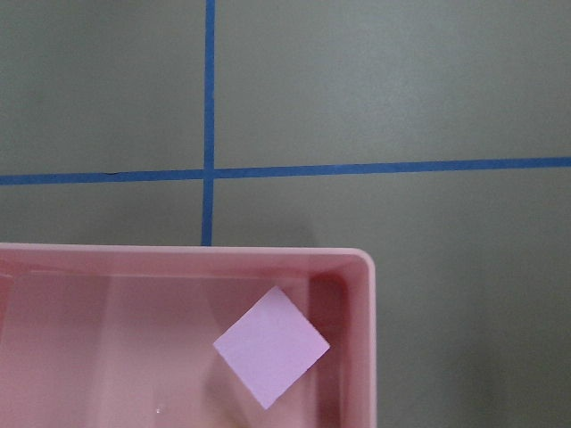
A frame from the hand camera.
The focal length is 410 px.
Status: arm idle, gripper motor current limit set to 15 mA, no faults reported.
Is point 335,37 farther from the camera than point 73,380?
Yes
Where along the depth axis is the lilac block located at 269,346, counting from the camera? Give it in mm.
303 mm
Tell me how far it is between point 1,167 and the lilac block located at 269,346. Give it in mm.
329 mm
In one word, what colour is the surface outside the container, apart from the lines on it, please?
Grey
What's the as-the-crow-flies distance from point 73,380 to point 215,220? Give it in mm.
186 mm
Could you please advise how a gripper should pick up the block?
Turn the gripper to line up with two opposite sides of the block, and keep clear of the container's walls.
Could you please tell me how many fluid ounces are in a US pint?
There are 16 US fluid ounces in a US pint.
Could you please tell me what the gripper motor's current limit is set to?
15 mA
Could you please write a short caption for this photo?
A lilac block rests in a pink container beside crossing blue lines.
